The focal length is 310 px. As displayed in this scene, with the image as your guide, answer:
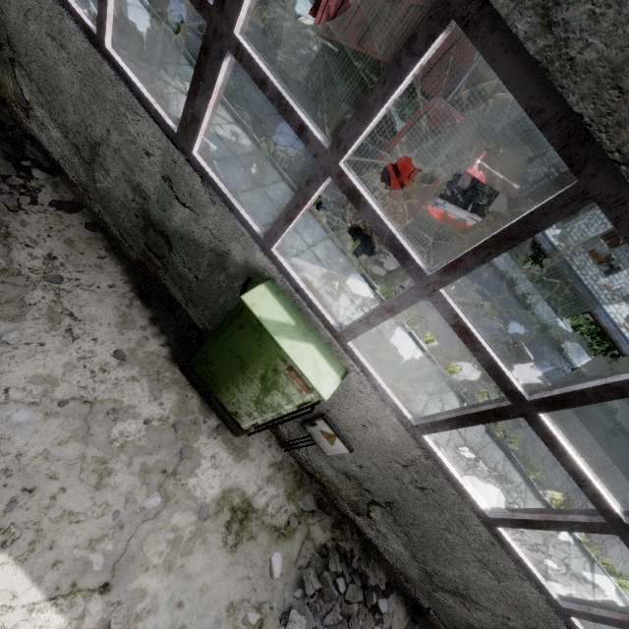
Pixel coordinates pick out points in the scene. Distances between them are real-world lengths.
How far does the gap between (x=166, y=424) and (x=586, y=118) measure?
5245 millimetres

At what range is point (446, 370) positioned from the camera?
912 centimetres

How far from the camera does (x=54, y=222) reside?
4.84 metres

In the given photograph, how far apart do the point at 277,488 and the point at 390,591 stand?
2.65 meters

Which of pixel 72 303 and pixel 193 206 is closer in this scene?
pixel 193 206

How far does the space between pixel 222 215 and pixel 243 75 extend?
922cm

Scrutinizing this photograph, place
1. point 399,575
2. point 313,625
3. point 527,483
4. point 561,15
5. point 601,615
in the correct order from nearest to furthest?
point 561,15
point 601,615
point 313,625
point 399,575
point 527,483

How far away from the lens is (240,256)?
3617 mm

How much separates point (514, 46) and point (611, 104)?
0.57 metres

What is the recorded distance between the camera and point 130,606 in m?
3.55

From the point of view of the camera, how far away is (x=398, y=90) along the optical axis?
81.8 inches

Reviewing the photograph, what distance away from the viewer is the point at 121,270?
5094 millimetres

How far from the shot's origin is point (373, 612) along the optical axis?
4984 millimetres

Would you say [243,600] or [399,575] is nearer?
[243,600]

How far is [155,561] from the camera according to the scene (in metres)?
3.83

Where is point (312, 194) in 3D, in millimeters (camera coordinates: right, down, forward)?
(-22, -1057, 2762)

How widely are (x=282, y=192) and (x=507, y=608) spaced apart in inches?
354

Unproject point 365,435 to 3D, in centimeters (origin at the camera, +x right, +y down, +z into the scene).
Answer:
(63, 152, 393)

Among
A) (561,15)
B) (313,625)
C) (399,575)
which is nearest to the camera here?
(561,15)

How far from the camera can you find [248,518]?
15.0ft

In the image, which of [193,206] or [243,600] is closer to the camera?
[193,206]

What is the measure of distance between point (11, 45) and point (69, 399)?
4.72 meters

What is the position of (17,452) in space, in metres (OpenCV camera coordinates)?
(-3.38, 1.57, 3.57)
